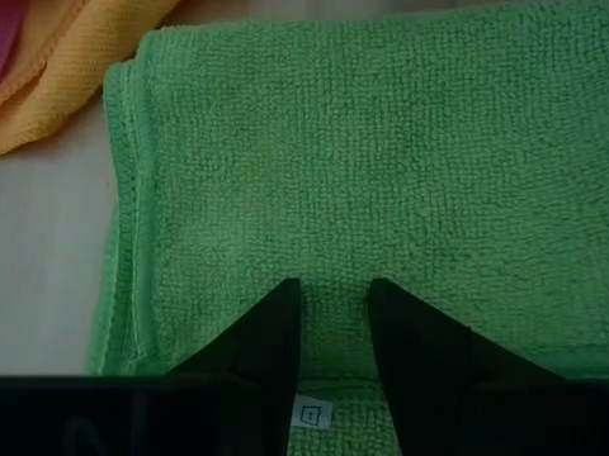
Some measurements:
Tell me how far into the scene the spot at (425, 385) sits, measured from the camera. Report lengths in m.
~0.071 m.
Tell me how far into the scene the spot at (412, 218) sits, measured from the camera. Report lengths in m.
~0.122 m.
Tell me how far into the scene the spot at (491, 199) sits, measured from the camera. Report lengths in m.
~0.121 m.
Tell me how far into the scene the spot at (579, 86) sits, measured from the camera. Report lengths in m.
~0.124 m.
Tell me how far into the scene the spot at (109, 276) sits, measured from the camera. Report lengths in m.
~0.131 m.
